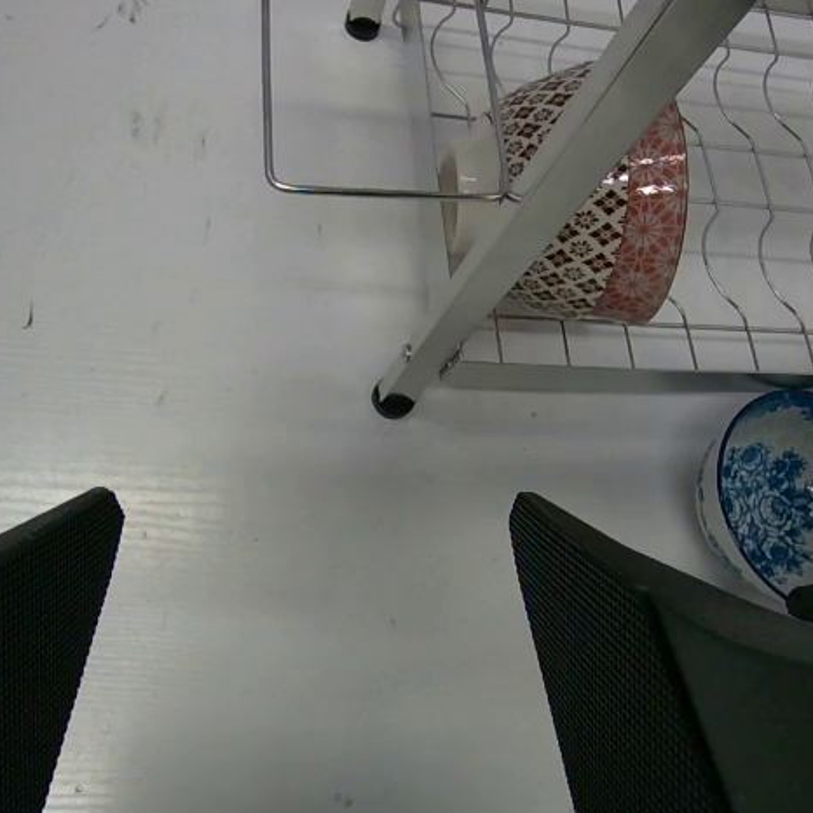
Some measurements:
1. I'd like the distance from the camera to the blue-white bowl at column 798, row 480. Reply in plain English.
Somewhere near 386mm.
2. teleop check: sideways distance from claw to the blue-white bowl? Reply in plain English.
266mm right.
